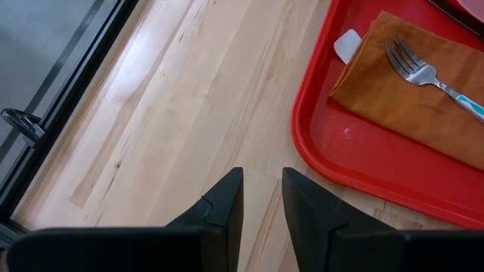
Which direction, right or left, do you sweep the fork seen at (x=414, y=69) to get it farther from the gripper, as the camera sees it?
Answer:
right
If the image is split into two equal columns numbered 0 and 1 from the right, which holds the brown napkin seen at (x=414, y=109), column 0 or column 1?
Answer:
column 0
